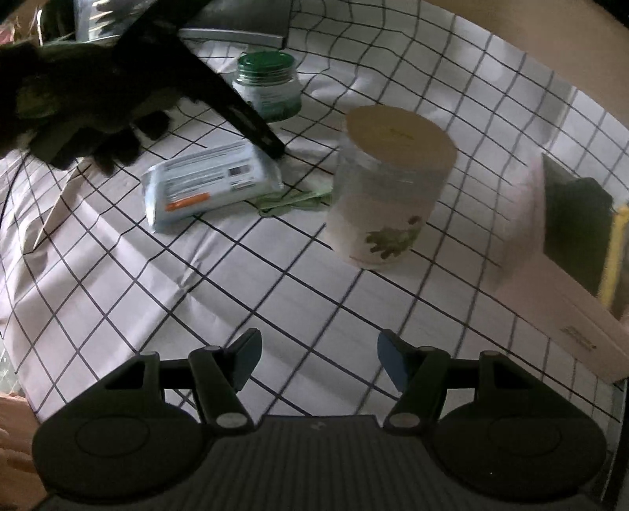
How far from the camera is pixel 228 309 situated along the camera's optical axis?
0.209 metres

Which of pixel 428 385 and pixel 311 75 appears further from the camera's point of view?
pixel 311 75

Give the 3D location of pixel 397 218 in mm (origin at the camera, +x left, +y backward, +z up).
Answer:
(-51, -172, 33)

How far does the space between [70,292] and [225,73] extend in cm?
35.5

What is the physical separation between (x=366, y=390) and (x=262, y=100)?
0.290 m

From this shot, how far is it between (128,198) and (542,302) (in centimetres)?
40.5

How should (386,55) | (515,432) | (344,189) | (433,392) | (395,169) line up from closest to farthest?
1. (515,432)
2. (433,392)
3. (395,169)
4. (344,189)
5. (386,55)

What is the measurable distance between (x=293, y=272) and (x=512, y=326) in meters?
0.207

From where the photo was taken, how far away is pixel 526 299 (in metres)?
0.201

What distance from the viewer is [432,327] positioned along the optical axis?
215 mm

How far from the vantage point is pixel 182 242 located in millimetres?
228

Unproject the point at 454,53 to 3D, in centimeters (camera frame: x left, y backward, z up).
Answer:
(-16.9, -24.4, 26.4)

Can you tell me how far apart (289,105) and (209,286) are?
0.210 m

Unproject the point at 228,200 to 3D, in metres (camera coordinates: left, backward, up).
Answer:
(0.076, -0.238, 0.062)

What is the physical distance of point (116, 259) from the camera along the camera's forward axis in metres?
0.217

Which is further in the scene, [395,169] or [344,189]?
[344,189]

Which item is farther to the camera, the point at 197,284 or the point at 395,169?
the point at 197,284

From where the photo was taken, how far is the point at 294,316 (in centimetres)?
21.2

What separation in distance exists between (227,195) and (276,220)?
0.160 ft

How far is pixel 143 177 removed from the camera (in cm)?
23.5

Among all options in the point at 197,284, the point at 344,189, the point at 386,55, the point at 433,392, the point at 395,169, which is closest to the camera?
the point at 433,392

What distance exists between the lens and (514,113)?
256mm

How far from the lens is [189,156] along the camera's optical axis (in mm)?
250
